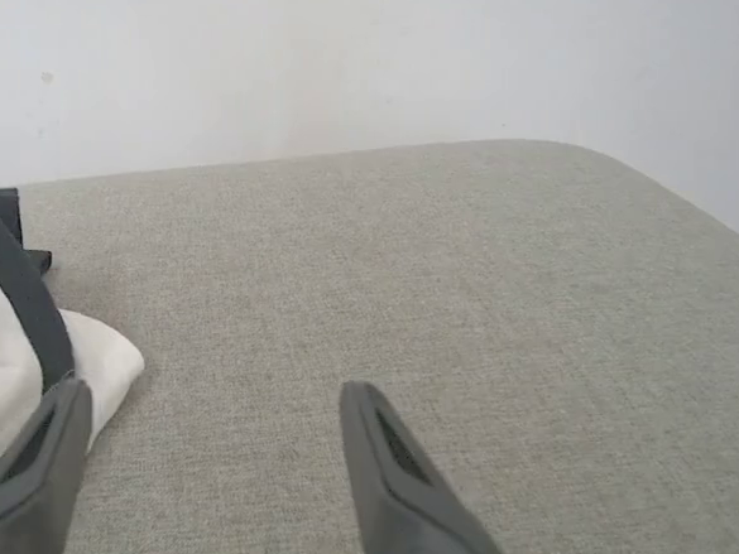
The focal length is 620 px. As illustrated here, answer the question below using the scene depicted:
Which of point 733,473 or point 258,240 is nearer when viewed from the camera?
point 733,473

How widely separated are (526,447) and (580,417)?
2.9cm

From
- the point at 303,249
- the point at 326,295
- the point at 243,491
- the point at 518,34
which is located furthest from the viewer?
the point at 518,34

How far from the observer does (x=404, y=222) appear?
1.212 feet

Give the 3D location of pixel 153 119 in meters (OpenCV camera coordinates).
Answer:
(-0.202, -0.151, 0.572)

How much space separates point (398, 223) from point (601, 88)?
401 mm

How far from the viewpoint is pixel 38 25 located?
50.1 cm

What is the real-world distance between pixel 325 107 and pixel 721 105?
15.99 inches

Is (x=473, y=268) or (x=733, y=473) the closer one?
(x=733, y=473)

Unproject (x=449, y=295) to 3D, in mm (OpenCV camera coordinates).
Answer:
(35, 9, 308)

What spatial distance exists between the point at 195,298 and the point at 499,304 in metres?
0.140

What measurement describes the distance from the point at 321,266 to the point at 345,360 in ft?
0.236

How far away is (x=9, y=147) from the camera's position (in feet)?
1.792

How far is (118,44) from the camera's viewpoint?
528mm

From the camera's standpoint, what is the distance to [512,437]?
0.238 meters

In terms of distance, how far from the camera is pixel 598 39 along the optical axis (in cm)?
64.9

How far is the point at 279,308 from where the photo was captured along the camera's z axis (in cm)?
28.4

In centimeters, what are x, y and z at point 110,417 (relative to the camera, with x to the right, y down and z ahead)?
(-9.5, 5.2, 21.6)

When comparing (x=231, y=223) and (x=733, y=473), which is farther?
(x=231, y=223)

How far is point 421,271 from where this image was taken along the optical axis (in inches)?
12.74

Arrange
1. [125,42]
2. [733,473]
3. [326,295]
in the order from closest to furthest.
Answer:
1. [733,473]
2. [326,295]
3. [125,42]

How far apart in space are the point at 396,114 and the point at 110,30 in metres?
0.277

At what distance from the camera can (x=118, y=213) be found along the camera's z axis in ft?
1.182
